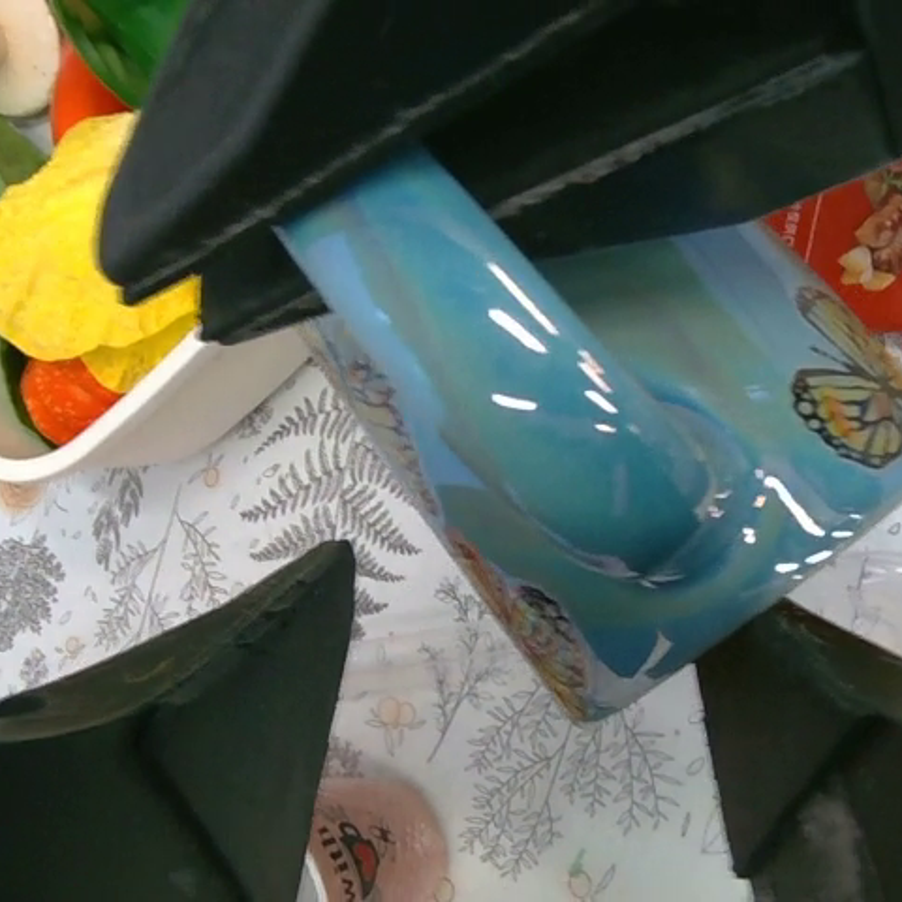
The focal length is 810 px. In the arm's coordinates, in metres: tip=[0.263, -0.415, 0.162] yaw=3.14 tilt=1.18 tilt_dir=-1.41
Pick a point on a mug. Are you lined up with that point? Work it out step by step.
Mug: at (611, 433)
Going straight down, the gripper lands at: (675, 621)
Gap right in the image ≈ 0.038 m (as if seen from straight overhead; perspective puts the point's pixel left of the landing spot)
Gap up in the image ≈ -0.001 m
Image right, in the arm's axes = (cos(yaw), sin(yaw)) = (cos(3.14), sin(3.14)) = (-1.000, 0.002)
Image up, in the arm's axes = (-sin(yaw), cos(yaw)) = (-0.002, -1.000)
Move = gap right × image right + gap up × image up = 0.038 × (-1.000, 0.002) + (-0.001) × (-0.002, -1.000) = (-0.038, 0.001) m
Target = tip + move = (0.263, -0.415) + (-0.038, 0.001) = (0.225, -0.414) m
Distance to move = √((-0.038)² + 0.001²) = 0.038 m
Lined up (within 0.02 m)? 0.038 ≥ 0.02, so no
